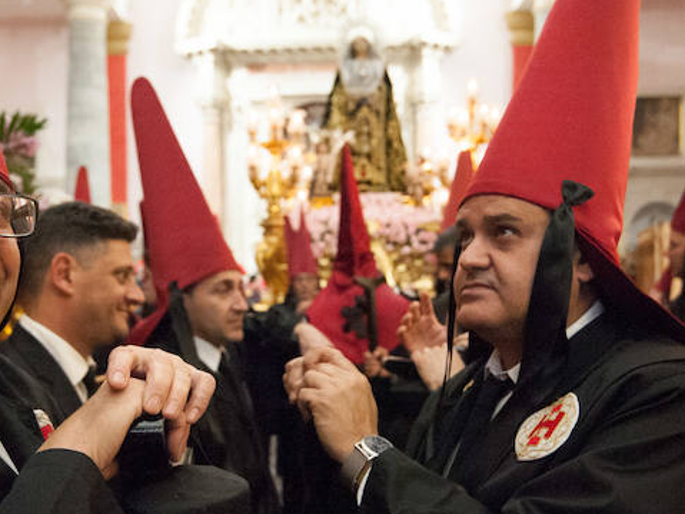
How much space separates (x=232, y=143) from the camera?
13805 millimetres

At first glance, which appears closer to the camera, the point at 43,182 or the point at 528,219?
the point at 528,219

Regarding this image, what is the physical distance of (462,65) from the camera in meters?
14.0

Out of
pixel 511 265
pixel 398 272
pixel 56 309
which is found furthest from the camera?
pixel 398 272

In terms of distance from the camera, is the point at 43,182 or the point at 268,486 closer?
the point at 268,486

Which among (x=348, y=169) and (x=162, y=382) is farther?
(x=348, y=169)

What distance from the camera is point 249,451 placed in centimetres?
277

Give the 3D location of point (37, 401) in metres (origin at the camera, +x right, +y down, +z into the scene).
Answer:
(-0.71, 0.33, 1.85)

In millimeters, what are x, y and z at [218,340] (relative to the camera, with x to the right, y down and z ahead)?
(-508, 338, 3335)

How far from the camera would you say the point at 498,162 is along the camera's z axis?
174 centimetres

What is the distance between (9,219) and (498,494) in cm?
95

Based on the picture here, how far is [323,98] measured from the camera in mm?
13870

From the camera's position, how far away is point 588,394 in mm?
1506

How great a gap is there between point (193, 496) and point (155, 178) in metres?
2.18

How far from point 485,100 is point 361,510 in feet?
42.1

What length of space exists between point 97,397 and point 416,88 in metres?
13.1

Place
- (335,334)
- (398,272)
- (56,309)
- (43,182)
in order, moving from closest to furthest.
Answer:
1. (56,309)
2. (335,334)
3. (398,272)
4. (43,182)

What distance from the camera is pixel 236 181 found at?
1375 centimetres

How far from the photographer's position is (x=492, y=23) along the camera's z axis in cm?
1420

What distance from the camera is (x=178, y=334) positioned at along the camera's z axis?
288cm

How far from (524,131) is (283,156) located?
610 centimetres

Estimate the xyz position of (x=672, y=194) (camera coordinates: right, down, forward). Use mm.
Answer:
(4988, -944, 13359)

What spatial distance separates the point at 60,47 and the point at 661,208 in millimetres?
10149
